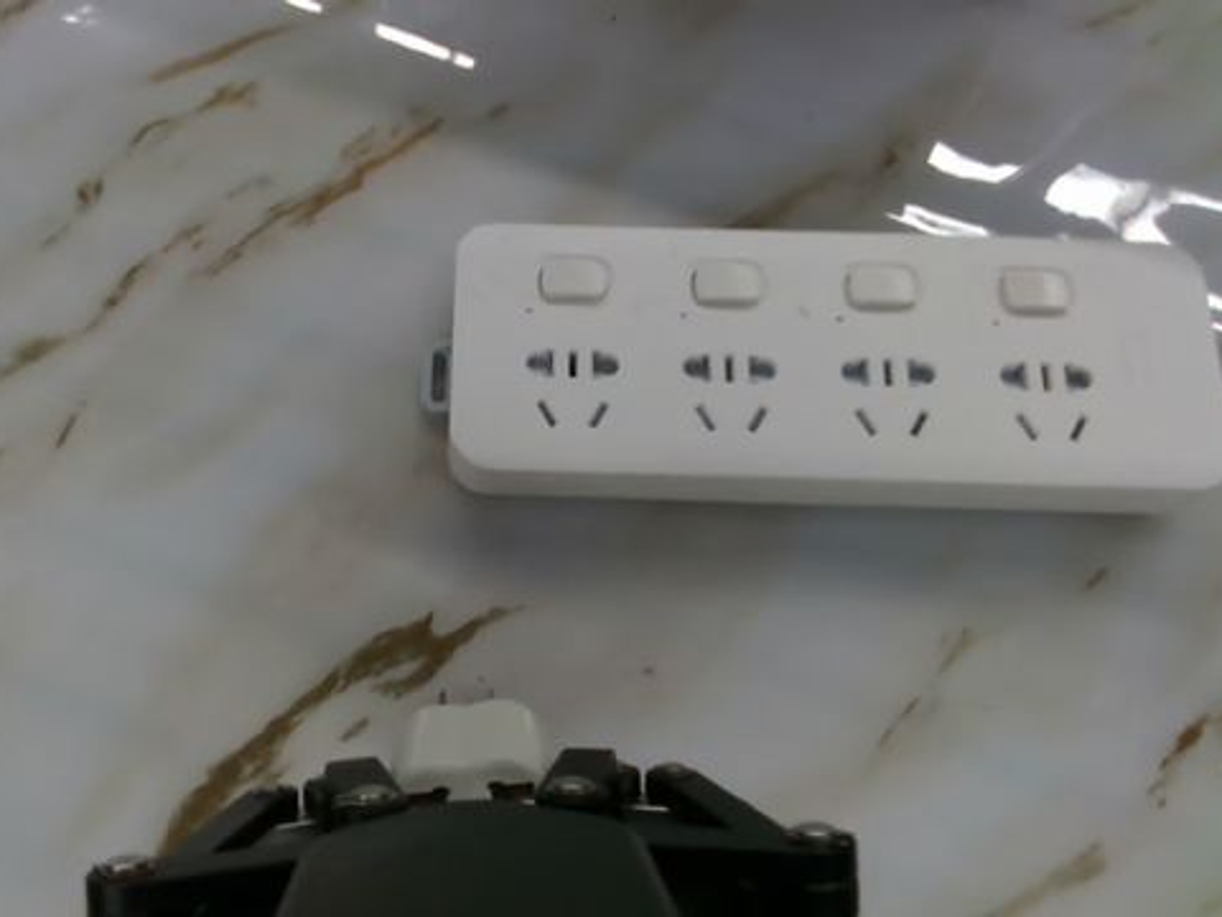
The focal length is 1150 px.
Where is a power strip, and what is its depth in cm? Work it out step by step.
Pixel: (696, 365)
Edge pixels: (841, 504), (848, 234)
Apparent size = √((848 - 841)² + (504 - 234)²) = 270 px
True size ≈ 7.6 cm
Distance from the camera = focal length · true size / apparent size = 1150 · 7.6 / 270 = 32.4 cm
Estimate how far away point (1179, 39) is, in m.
0.378
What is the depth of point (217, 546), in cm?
31.9
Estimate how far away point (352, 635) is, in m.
0.312
